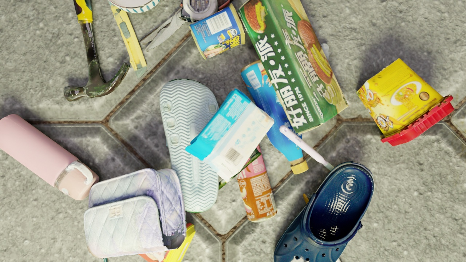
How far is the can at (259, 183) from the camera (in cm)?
62.4
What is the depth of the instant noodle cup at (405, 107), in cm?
59.9
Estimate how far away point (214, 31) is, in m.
0.570
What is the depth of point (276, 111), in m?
0.586
